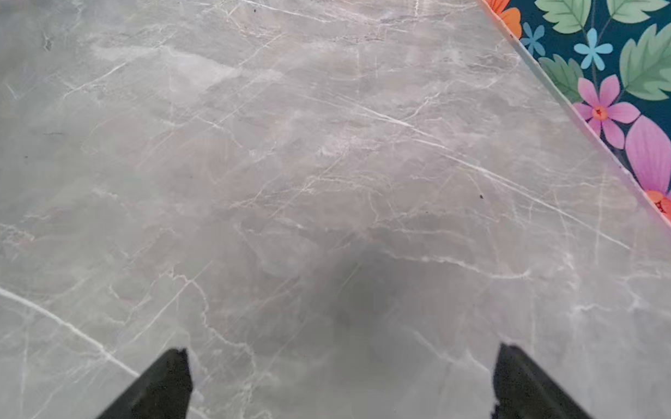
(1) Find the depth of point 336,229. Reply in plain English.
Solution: Along the camera's viewing axis, point 336,229 is 9.0 in out.
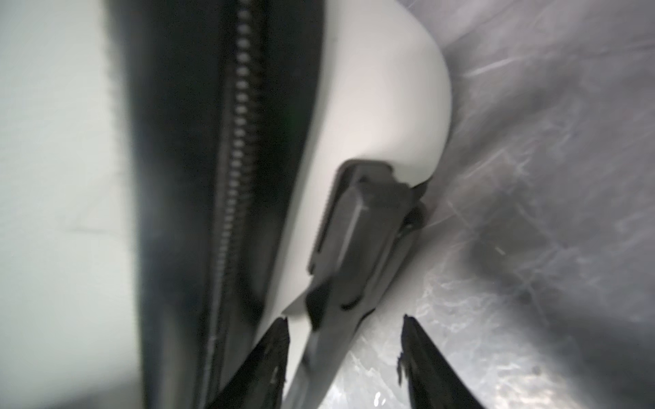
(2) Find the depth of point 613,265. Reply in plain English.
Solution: Along the camera's viewing axis, point 613,265 is 2.9 in out.
